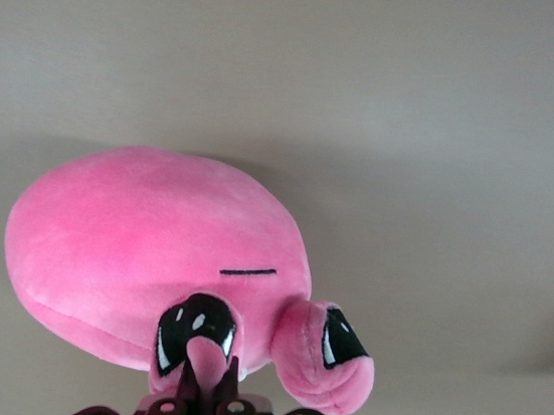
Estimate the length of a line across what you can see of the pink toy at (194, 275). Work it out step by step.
Real size ≈ 16.5 cm
Opposite edges: (6, 249), (309, 291)
Apparent size = √((309 − 6)² + (291 − 249)²) = 306 px
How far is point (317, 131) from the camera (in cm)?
35.0
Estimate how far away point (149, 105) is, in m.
0.322
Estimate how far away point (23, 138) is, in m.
0.315
